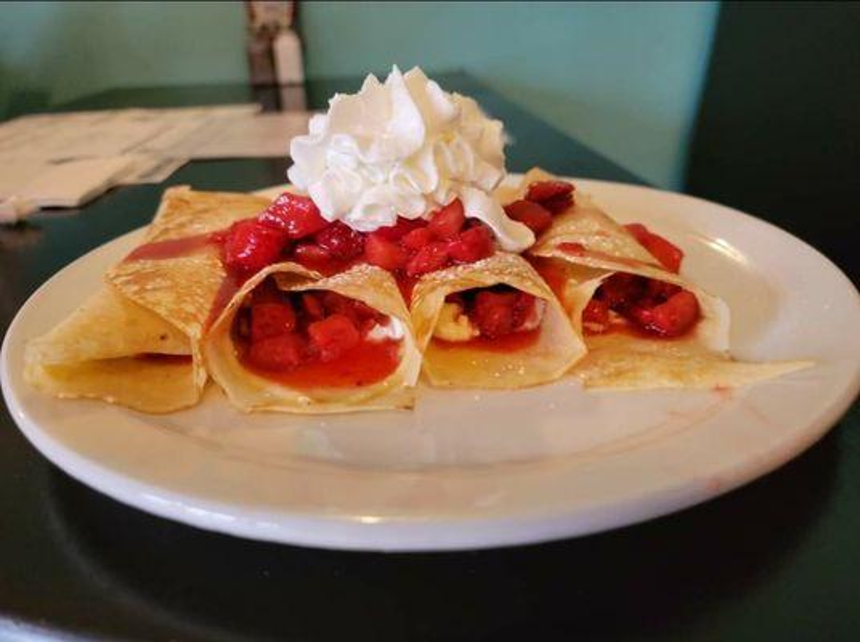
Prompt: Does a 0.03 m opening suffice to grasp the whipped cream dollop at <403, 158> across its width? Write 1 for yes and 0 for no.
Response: 0

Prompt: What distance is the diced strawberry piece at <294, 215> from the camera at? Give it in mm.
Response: 380 mm

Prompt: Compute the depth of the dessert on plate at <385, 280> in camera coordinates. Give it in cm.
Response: 35.9 cm

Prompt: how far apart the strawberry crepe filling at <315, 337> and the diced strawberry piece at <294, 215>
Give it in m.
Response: 0.050 m

